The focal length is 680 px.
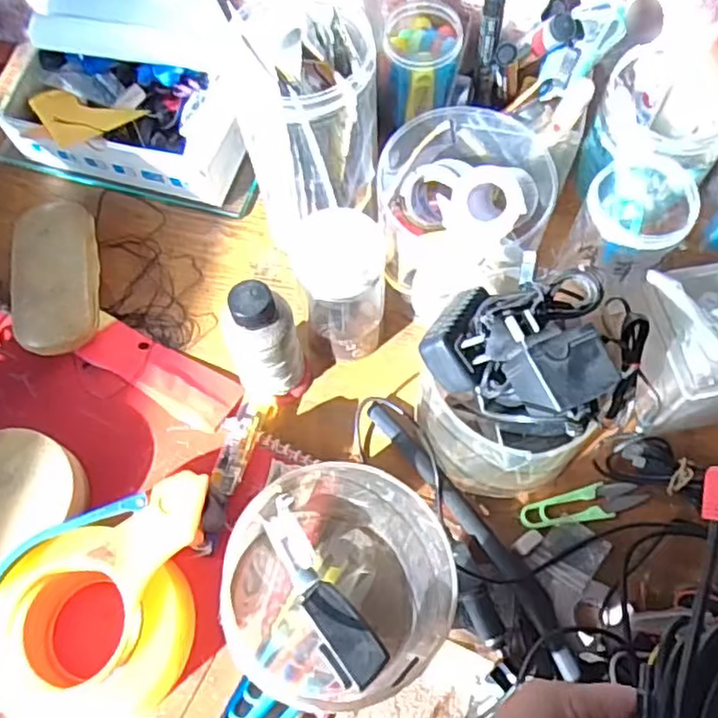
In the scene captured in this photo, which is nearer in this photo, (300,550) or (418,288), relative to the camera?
(300,550)

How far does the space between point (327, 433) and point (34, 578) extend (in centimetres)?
22.3

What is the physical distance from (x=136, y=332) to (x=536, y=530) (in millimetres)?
354

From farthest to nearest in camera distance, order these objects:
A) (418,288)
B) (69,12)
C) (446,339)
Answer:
(69,12)
(418,288)
(446,339)

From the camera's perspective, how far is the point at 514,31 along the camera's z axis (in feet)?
1.86

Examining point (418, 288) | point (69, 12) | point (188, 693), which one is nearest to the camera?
point (188, 693)

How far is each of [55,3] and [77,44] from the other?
50 millimetres

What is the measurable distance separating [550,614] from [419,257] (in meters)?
0.28

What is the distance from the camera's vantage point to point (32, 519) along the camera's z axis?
46.2 centimetres

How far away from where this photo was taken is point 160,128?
0.61m

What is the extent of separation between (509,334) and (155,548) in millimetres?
252

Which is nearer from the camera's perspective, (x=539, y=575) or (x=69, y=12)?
(x=539, y=575)

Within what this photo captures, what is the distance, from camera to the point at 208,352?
0.57 metres

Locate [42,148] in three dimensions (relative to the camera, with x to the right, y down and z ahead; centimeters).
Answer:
(-28.6, -19.1, 61.9)

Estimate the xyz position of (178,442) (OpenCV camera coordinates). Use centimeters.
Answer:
(-13.7, 6.3, 51.7)

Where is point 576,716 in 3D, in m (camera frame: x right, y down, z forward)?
(0.077, 0.128, 0.243)

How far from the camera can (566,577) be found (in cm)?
46.9

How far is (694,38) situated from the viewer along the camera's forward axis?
1.745ft

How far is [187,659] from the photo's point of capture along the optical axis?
44.9 centimetres

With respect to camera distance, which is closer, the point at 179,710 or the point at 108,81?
the point at 179,710

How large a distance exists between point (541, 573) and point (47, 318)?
416 millimetres

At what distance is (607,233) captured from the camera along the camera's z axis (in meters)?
0.49

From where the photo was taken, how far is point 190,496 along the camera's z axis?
0.44 m
